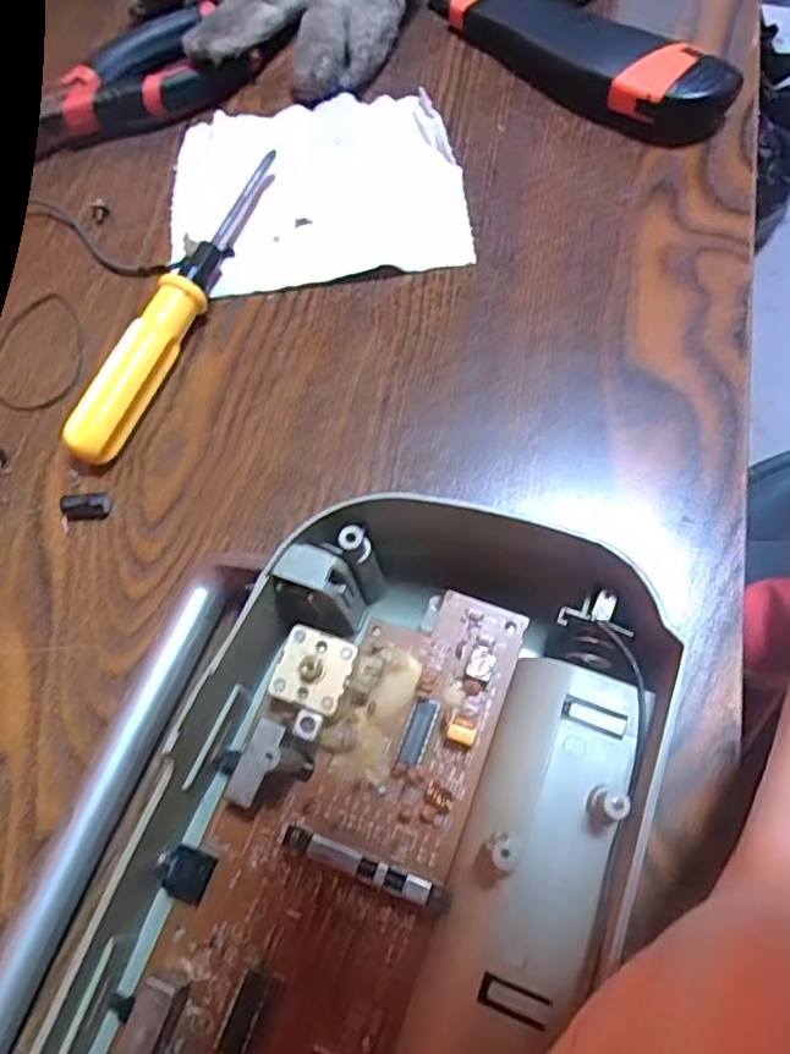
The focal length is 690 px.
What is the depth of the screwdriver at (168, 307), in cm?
28.2
